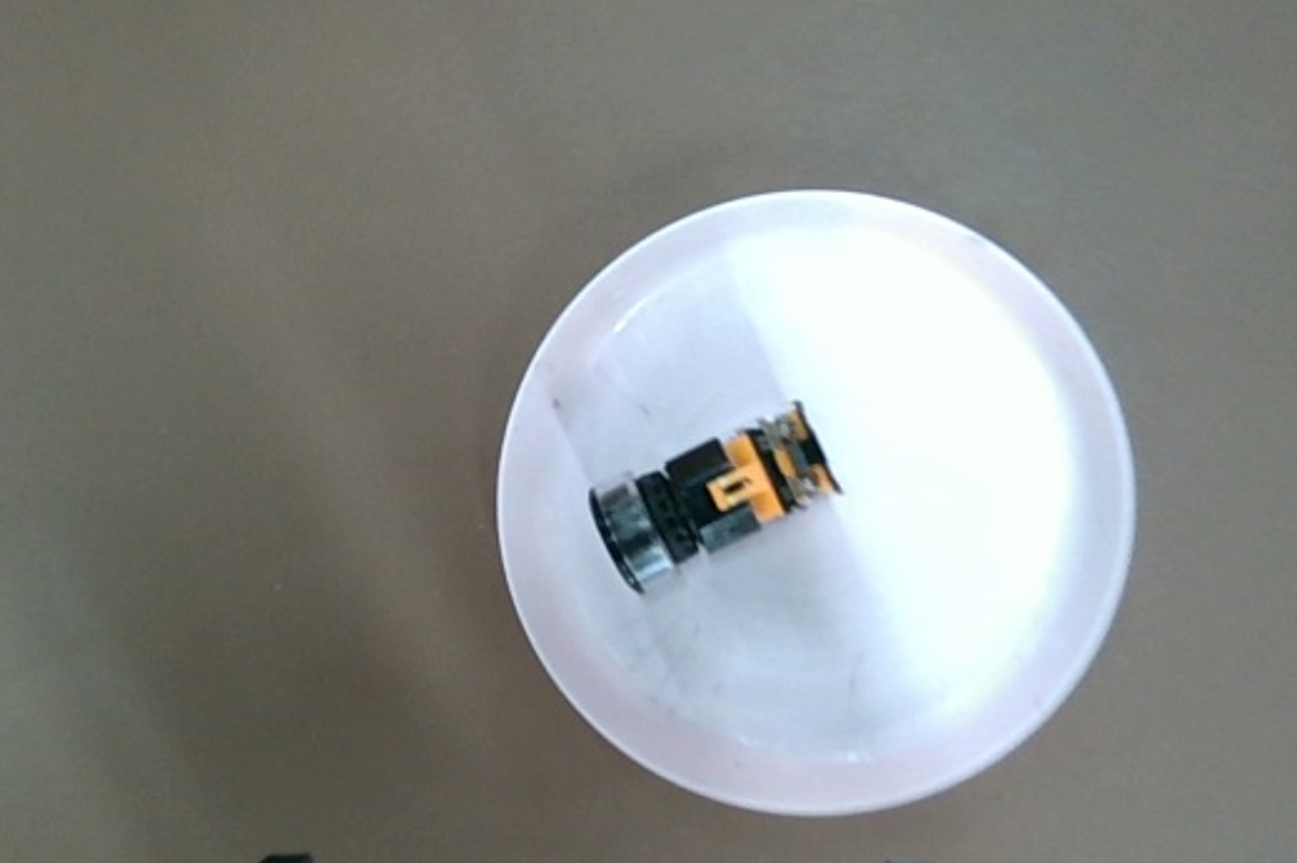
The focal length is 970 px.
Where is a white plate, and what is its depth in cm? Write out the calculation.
Location: (846, 662)
Opposite edges: (500, 502), (1133, 502)
Size in the image = 1133 − 500 = 633 px
Physical size ≈ 18.6 cm
Distance from the camera = focal length × physical size / size in the image = 970 × 18.6 / 633 = 28.5 cm
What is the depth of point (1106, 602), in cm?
27.8
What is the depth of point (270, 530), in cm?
33.1
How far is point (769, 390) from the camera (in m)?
0.293
